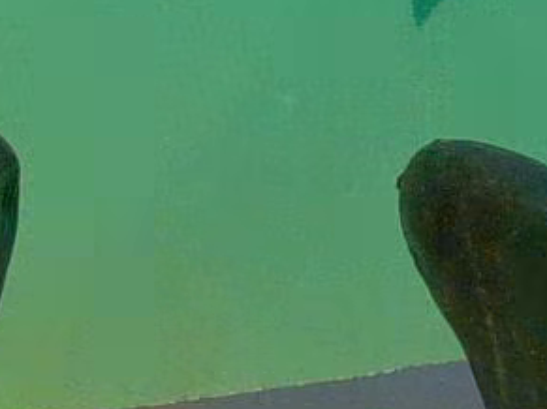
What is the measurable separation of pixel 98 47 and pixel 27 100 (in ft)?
0.080

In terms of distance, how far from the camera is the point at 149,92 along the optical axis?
0.198 meters

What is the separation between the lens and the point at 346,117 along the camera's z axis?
213 mm

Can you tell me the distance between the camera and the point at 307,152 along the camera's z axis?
21.7 centimetres

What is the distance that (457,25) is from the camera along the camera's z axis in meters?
0.202

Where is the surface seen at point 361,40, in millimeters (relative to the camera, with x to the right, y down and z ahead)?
(22, -42, 200)

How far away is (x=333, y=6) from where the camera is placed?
19.3 centimetres

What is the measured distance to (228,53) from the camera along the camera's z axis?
196mm

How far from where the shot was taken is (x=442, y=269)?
0.099 metres

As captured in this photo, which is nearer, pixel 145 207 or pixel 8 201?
pixel 8 201

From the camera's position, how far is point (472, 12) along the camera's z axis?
20.1 cm

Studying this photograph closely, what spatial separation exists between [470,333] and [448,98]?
0.130m

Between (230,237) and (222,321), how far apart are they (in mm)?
34

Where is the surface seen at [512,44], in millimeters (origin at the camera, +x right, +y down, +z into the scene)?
(62, -42, 208)

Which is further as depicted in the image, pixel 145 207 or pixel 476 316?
pixel 145 207

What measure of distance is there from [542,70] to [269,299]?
0.340ft

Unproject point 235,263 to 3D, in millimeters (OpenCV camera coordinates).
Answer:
(-12, 18, 237)

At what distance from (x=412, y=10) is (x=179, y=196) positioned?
81 mm

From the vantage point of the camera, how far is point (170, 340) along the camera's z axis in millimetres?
253

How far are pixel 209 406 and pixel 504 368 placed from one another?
8.70 inches
